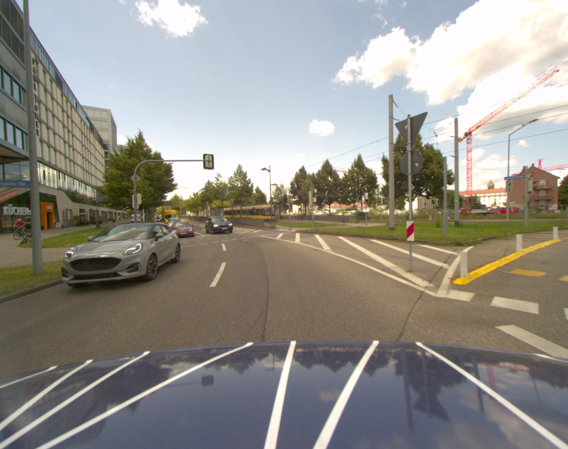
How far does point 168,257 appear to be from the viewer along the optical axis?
7923 millimetres

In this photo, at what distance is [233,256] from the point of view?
10390 mm

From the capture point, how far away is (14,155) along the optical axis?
33036mm

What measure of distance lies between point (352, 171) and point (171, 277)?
43.2 m

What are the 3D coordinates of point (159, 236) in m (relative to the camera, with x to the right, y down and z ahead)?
(-3.90, 0.36, 7.88)

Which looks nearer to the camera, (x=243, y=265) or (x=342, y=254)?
(x=243, y=265)

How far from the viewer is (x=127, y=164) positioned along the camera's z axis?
27.1 m

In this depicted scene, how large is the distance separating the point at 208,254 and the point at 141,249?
512cm

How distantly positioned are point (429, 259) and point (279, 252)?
572cm

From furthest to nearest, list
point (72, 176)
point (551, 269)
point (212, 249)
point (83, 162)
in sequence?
1. point (83, 162)
2. point (72, 176)
3. point (212, 249)
4. point (551, 269)

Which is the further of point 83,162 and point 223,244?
point 83,162

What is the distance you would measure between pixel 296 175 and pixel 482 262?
58.5 m

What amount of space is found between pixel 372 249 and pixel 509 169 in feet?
87.5

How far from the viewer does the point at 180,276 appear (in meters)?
7.37

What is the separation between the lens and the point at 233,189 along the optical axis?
34.3 meters

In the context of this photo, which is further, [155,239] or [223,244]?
[223,244]

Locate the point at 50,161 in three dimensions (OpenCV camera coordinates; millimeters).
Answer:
(-37314, -10113, 40493)

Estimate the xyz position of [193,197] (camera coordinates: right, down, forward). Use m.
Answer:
(-25.39, -7.54, 69.65)

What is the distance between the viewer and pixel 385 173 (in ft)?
115

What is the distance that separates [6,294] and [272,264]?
6490 mm

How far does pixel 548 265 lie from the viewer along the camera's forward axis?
239 inches

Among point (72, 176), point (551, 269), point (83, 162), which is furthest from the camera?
point (83, 162)

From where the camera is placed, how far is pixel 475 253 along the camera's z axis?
8.04 metres
